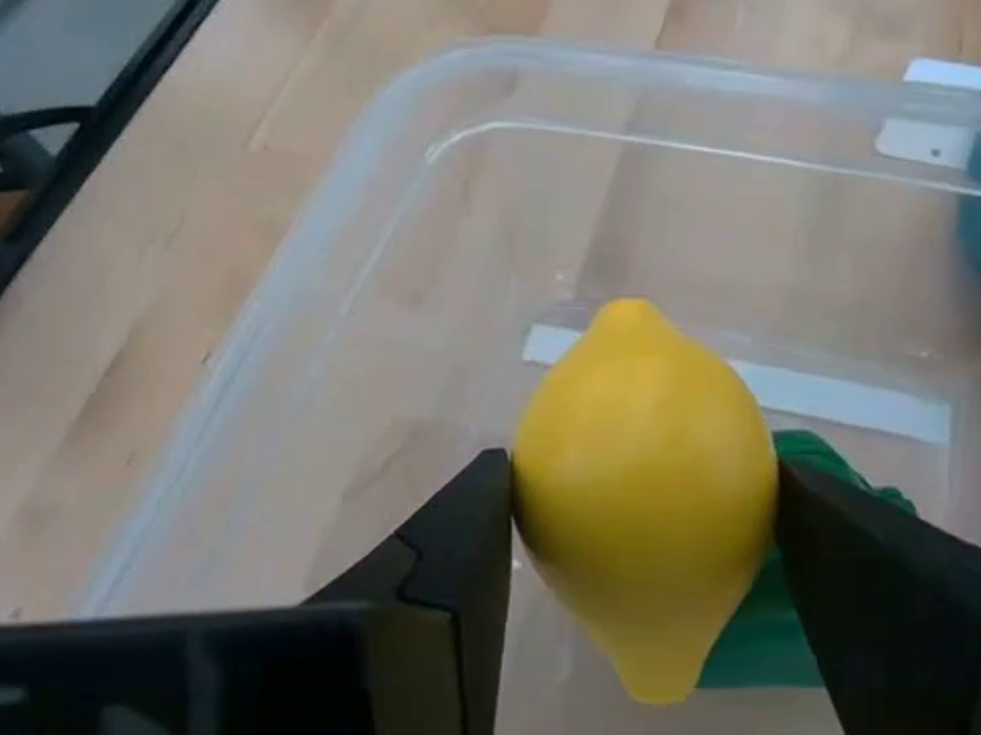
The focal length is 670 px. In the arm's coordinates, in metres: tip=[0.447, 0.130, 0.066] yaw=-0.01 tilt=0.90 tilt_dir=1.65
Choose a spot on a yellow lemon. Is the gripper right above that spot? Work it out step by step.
Yellow lemon: pixel (646, 492)
Going straight down, the gripper lands at: (648, 485)
Error right in the image ≈ -0.001 m
Error up in the image ≈ -0.008 m
Image right, in the arm's axes = (cos(yaw), sin(yaw)) = (cos(-0.01), sin(-0.01)) = (1.000, -0.010)
Image up, in the arm's axes = (-sin(yaw), cos(yaw)) = (0.010, 1.000)
Move = error right × image right + error up × image up = -0.001 × (1.000, -0.010) + (-0.008) × (0.010, 1.000) = (-0.001, -0.008) m
Goal = tip + move = (0.447, 0.130) + (-0.001, -0.008) = (0.446, 0.122) m
Distance to move = √((-0.001)² + (-0.008)²) = 0.008 m
Lined up (within 0.02 m)? 0.008 < 0.02, so yes
